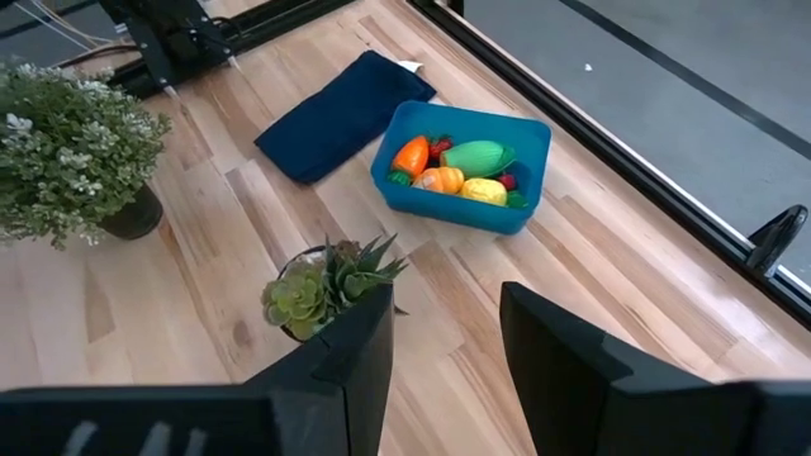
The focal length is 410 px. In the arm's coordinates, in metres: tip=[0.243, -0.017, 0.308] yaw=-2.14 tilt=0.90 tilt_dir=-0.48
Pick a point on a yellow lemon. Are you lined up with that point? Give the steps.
Yellow lemon: at (483, 191)
Where the gripper would land if it went straight down: (461, 423)
Error right in the picture ≈ 0.036 m
Error up in the picture ≈ 0.229 m
Picture right, in the arm's axes = (cos(yaw), sin(yaw)) = (cos(-2.14), sin(-2.14)) = (-0.539, -0.842)
Picture up, in the arm's axes = (-sin(yaw), cos(yaw)) = (0.842, -0.539)
Move = error right · picture right + error up · picture up = 0.036 · (-0.539, -0.842) + 0.229 · (0.842, -0.539) = (0.173, -0.154) m
New position = tip + move = (0.243, -0.017) + (0.173, -0.154) = (0.416, -0.171) m
Distance to move = √(0.173² + (-0.154)²) = 0.232 m
Lined up (within 0.02 m)? 0.232 ≥ 0.02, so no
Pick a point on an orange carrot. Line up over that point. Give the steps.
Orange carrot: at (411, 155)
Where the gripper would land if it went straight down: (461, 423)
Error right in the picture ≈ -0.045 m
Error up in the picture ≈ 0.295 m
Picture right, in the arm's axes = (cos(yaw), sin(yaw)) = (cos(-2.14), sin(-2.14)) = (-0.539, -0.842)
Picture up, in the arm's axes = (-sin(yaw), cos(yaw)) = (0.842, -0.539)
Move = error right · picture right + error up · picture up = -0.045 · (-0.539, -0.842) + 0.295 · (0.842, -0.539) = (0.273, -0.121) m
New position = tip + move = (0.243, -0.017) + (0.273, -0.121) = (0.516, -0.138) m
Distance to move = √(0.273² + (-0.121)²) = 0.299 m
Lined up before moving (within 0.02 m)? 0.299 ≥ 0.02, so no
